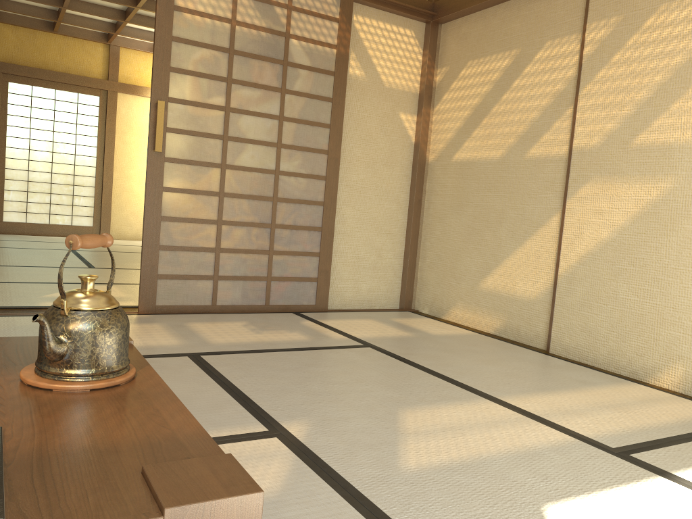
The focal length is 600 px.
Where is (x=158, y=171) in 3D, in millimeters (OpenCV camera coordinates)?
(-1137, -535, 3635)

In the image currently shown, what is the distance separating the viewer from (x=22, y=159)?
852 cm

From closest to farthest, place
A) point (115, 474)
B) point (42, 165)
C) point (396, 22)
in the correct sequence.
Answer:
point (115, 474)
point (396, 22)
point (42, 165)

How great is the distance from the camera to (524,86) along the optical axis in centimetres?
387

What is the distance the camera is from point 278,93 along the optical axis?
156 inches

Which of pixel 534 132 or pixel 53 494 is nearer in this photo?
pixel 53 494

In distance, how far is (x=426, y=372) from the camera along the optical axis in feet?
9.31

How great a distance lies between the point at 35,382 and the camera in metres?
1.14

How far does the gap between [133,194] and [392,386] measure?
777 centimetres

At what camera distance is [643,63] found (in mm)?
3133

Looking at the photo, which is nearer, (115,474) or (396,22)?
(115,474)

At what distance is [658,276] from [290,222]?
2273 mm

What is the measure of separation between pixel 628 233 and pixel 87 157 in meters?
8.00

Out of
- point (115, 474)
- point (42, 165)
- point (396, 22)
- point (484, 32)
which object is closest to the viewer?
point (115, 474)

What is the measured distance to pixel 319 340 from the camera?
3343mm

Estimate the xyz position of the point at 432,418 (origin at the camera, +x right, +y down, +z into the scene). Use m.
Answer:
(0.32, 0.58, 2.19)

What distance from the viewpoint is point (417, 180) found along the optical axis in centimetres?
466

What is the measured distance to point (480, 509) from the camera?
5.02 feet

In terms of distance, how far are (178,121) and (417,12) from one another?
2035 mm

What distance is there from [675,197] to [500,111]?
1.42 meters

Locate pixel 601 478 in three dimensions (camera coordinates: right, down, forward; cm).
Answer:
(76, 65, 178)

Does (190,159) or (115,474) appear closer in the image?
(115,474)

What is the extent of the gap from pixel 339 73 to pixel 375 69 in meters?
0.39
